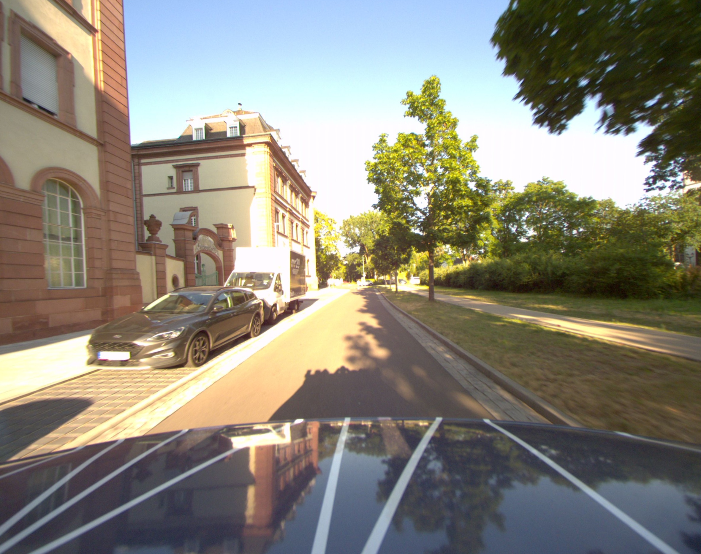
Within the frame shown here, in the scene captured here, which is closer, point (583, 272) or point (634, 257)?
point (634, 257)

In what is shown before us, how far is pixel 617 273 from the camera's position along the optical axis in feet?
33.0

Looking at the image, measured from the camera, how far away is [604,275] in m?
10.9

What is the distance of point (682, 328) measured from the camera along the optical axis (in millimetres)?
6615

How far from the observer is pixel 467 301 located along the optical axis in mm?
17175

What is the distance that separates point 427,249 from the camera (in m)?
12.5

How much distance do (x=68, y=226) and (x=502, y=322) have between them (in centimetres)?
1476

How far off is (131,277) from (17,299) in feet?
11.0

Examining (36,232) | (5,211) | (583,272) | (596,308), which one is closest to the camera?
(5,211)

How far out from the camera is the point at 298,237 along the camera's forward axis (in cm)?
3601

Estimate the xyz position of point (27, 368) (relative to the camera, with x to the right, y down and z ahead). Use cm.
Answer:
(-667, 189, 545)

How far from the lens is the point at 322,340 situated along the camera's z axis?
297 inches

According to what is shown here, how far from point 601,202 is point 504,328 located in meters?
65.9

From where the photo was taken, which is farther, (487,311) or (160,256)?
(160,256)

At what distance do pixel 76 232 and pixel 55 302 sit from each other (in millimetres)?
2661

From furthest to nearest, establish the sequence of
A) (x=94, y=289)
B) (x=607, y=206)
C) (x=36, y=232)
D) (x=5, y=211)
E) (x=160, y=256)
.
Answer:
(x=607, y=206) > (x=160, y=256) > (x=94, y=289) > (x=36, y=232) > (x=5, y=211)

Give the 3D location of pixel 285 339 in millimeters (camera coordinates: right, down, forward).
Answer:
(-1935, 1865, 7964)

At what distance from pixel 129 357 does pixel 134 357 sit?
0.13m

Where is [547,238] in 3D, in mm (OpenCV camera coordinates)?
(39756, -7766, 55353)

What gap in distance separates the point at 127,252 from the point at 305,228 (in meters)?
29.7

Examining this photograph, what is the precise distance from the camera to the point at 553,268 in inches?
572

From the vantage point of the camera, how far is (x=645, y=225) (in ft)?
136

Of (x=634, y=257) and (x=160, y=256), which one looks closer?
(x=634, y=257)
